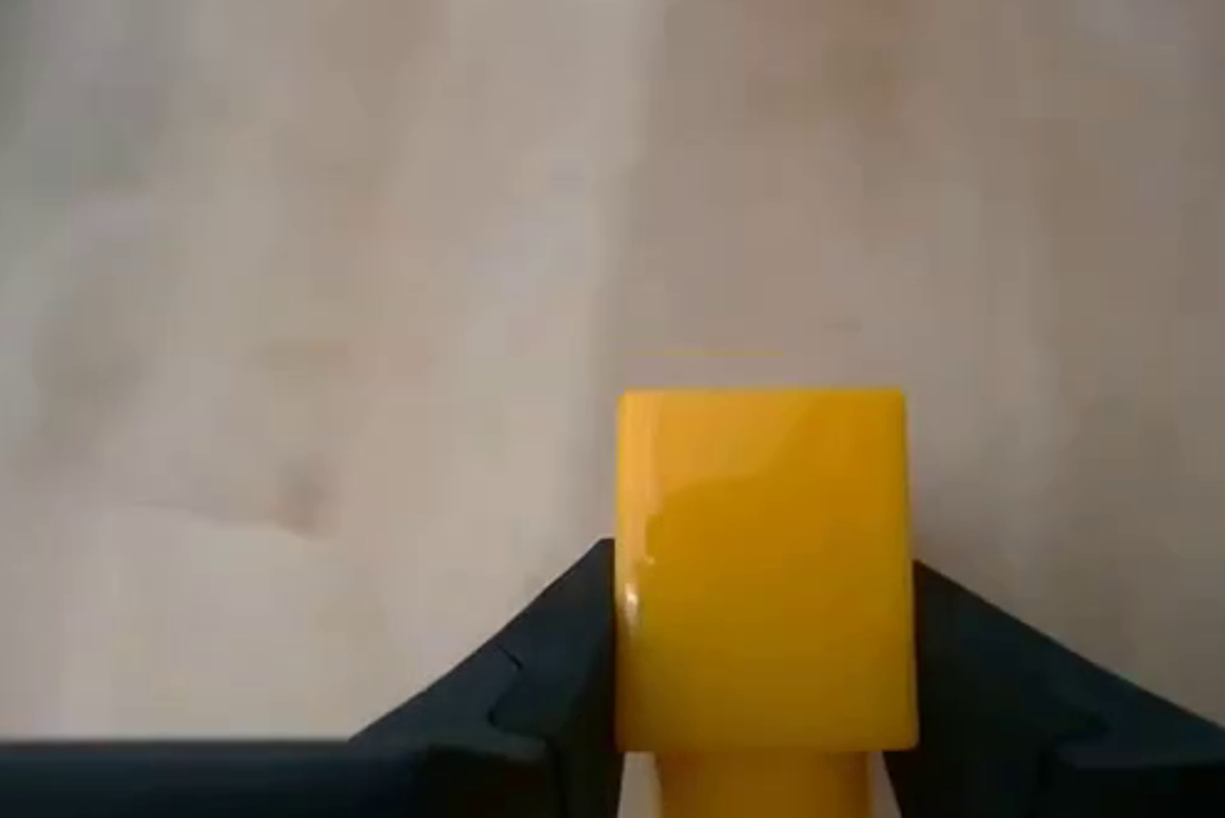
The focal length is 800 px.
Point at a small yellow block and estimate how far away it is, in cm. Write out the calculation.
Position in the image: (766, 653)
Opposite edges: (765, 391), (765, 747)
Span in the image = 747 - 391 = 356 px
True span: about 3.6 cm
Depth = focal length * true span / span in the image = 800 * 3.6 / 356 = 8.1 cm
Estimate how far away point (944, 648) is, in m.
0.077
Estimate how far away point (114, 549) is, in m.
0.152
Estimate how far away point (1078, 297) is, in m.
0.123
